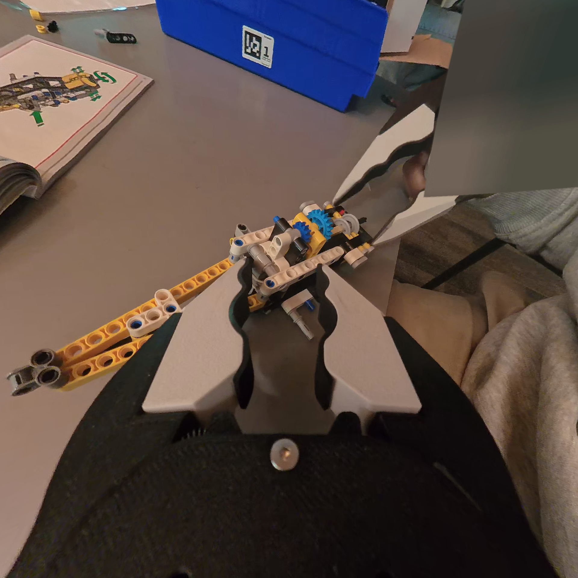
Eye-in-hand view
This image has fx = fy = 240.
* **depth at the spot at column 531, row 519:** 13.2 centimeters
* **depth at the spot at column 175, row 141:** 23.7 centimeters
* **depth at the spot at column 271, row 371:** 16.0 centimeters
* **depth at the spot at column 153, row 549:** 3.9 centimeters
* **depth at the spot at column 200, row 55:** 32.2 centimeters
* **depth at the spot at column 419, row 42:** 34.7 centimeters
